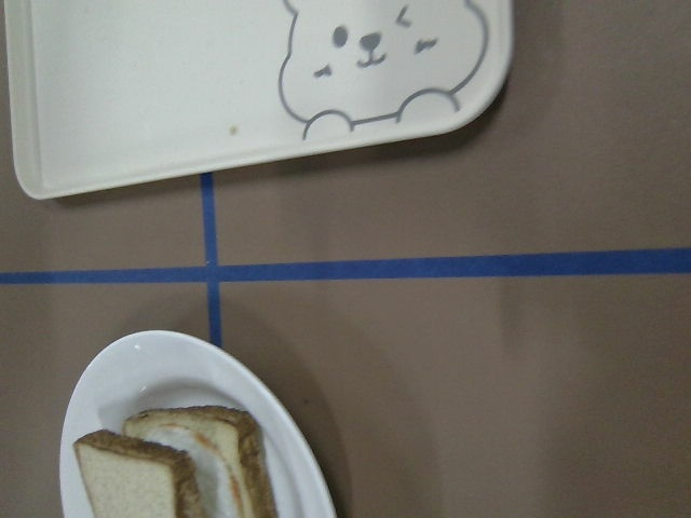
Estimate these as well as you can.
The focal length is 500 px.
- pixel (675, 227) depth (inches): 7.8
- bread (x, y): (131, 477)
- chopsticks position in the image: Not in view
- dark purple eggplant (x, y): Not in view
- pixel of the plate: (162, 362)
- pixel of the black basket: Not in view
